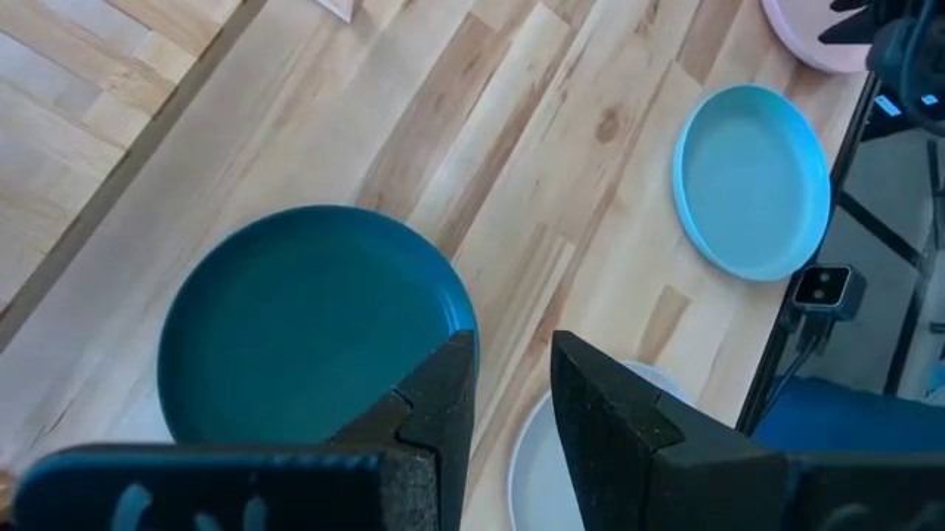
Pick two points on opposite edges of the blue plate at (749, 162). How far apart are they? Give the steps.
Physical size ≈ 18.7 cm
Edge pixels: (751, 86), (751, 279)
Size in the image = 279 − 86 = 193 px
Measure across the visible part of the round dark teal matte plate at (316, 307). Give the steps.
Physical size ≈ 18.9 cm
Edge pixels: (166, 420), (418, 234)
Size in the image = √((418 − 166)² + (420 − 234)²) = 313 px
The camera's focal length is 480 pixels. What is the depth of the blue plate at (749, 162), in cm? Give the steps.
Distance = focal length × physical size / size in the image = 480 × 18.7 / 193 = 46.5 cm
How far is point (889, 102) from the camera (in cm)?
71.1
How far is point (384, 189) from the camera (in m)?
0.355
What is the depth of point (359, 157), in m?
0.350
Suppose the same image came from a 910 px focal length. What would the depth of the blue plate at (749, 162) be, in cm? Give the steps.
Distance = focal length × physical size / size in the image = 910 × 18.7 / 193 = 88.2 cm
